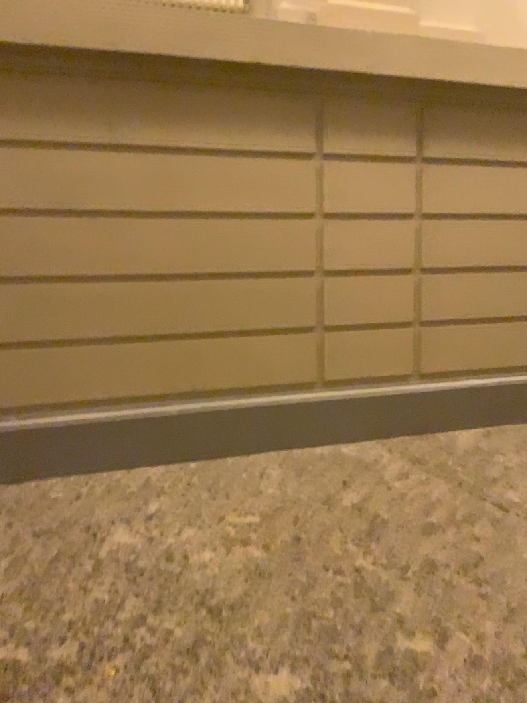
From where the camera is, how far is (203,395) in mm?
3300

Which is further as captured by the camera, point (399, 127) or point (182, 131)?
point (399, 127)

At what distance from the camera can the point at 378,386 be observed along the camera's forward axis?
3641 mm

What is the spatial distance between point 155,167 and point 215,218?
0.38m

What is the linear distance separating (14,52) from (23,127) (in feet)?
1.03

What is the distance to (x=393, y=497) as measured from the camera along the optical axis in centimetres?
268

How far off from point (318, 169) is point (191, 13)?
0.97 m

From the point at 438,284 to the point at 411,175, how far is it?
2.09ft

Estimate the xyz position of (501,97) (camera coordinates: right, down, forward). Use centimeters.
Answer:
(138, -147, 374)

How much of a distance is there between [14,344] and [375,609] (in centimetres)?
201

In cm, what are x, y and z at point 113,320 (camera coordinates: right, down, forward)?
(-73, -15, 311)

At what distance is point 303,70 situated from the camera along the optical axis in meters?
3.26

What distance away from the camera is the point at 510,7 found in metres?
4.16

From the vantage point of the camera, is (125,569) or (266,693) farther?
(125,569)

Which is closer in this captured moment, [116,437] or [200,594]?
[200,594]

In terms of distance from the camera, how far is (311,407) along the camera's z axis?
3483 mm

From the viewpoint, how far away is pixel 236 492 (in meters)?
2.80

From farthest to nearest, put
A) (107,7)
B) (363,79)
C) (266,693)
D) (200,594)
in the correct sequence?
1. (363,79)
2. (107,7)
3. (200,594)
4. (266,693)

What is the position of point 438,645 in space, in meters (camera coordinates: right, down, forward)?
(0.44, 0.74, 1.62)

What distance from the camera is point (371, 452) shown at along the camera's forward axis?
338 centimetres

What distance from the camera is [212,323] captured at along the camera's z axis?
3.28 metres

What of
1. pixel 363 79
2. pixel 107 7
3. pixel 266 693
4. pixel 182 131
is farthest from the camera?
pixel 363 79

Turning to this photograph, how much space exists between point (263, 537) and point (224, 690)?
858mm
